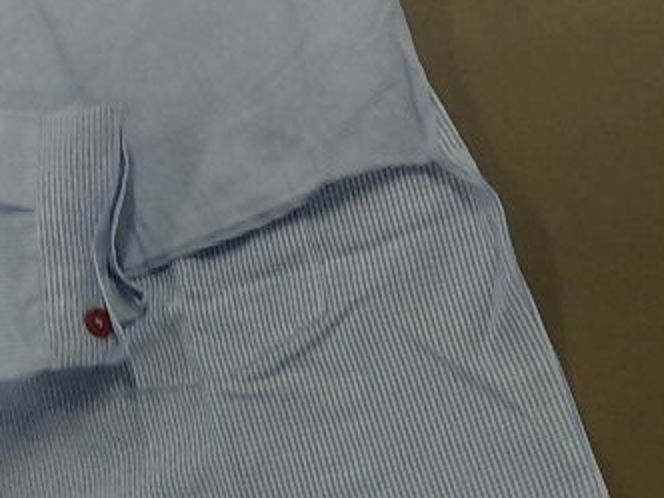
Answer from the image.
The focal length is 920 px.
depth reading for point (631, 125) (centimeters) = 38.7
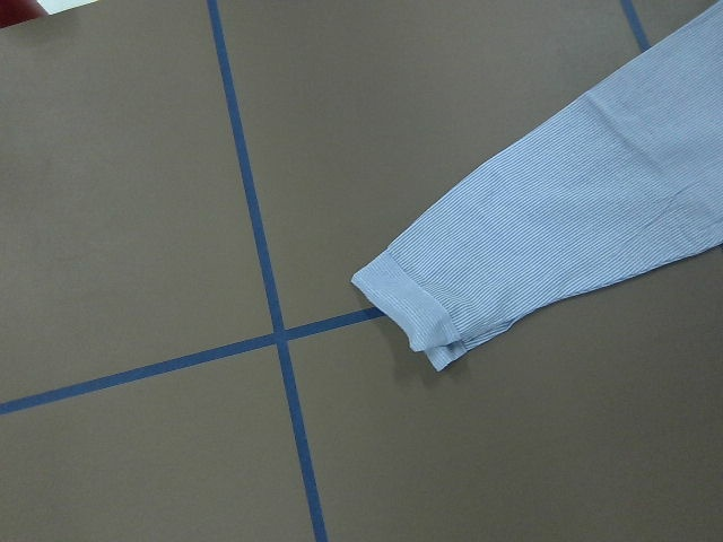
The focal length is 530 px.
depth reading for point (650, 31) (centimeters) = 51.0
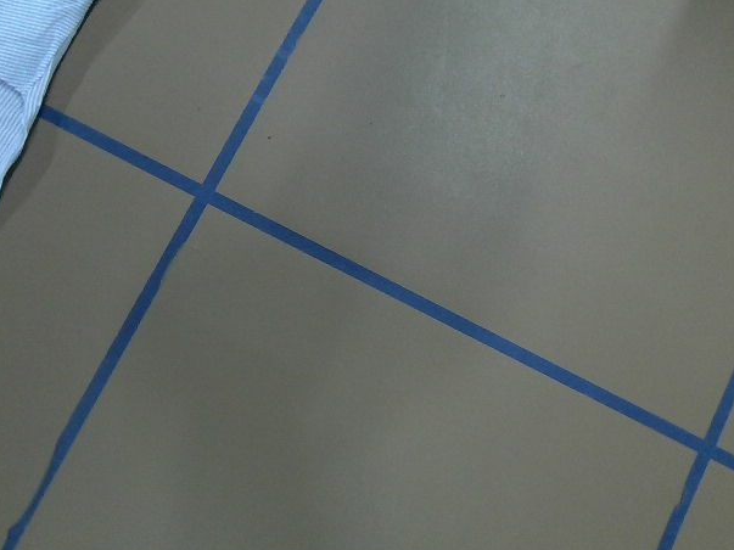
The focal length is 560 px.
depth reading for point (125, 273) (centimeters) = 38.8
